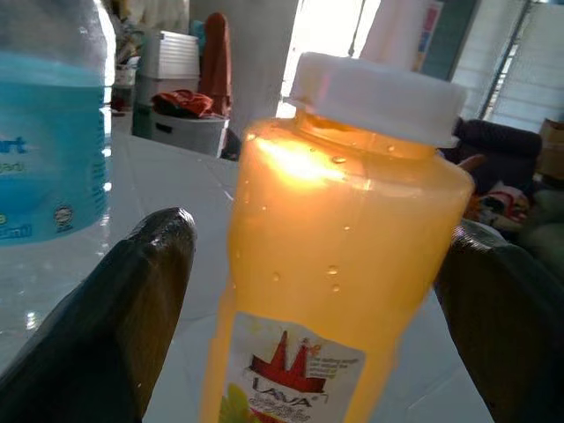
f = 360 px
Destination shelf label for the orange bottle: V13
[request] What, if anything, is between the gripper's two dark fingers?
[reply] An orange bottle with a white cap is between the fingers.
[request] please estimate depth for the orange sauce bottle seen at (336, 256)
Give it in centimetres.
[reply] ~7.6 cm.
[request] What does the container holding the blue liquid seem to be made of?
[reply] Clear plastic
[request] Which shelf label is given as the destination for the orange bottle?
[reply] The orange bottle should go to the shelf labelled V13.
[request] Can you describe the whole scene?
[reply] An orange bottle with a white cap stands between two dark gripper fingers on a pale tabletop, with a clear container of blue liquid to the left. Behind them is a cluttered room with a white bin or drawer unit, reddish cloth and dark items piled on the right. Bright light comes in through windows at the back.
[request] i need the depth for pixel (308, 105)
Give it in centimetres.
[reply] ~7.1 cm.
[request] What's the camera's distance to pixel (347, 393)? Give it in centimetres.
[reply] ~9.4 cm.
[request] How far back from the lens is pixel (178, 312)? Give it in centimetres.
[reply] ~9.5 cm.
